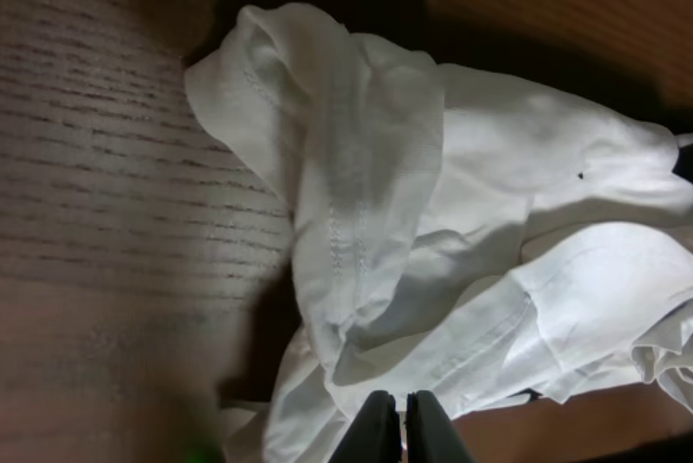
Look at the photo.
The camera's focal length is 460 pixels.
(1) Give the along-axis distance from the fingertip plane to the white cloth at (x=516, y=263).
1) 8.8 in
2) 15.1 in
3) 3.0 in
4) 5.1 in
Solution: 3)
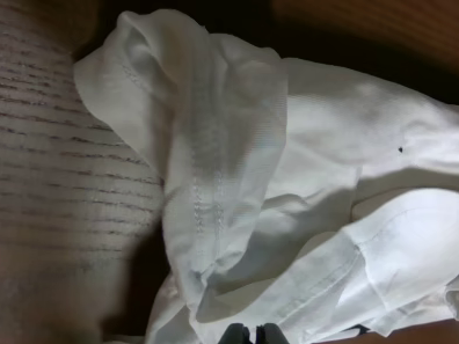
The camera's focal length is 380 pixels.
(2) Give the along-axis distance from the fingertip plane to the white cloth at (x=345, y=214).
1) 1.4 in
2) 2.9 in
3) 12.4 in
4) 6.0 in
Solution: 2)
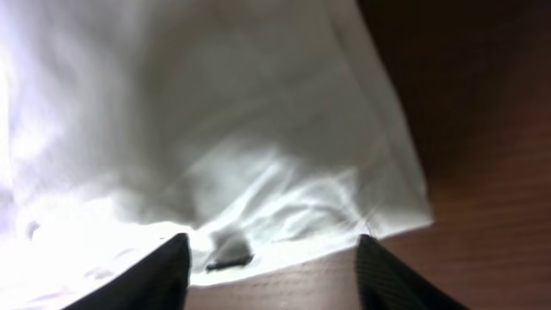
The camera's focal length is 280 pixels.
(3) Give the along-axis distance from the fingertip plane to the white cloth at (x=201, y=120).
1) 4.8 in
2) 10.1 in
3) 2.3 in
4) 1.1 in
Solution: 4)
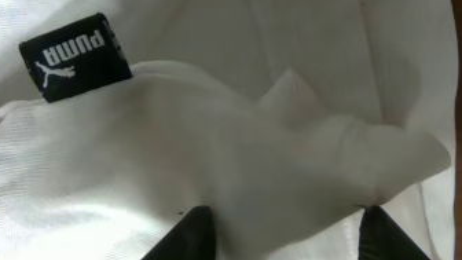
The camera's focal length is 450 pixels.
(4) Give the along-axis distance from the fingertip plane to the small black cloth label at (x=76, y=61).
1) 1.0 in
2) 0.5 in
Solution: 1)
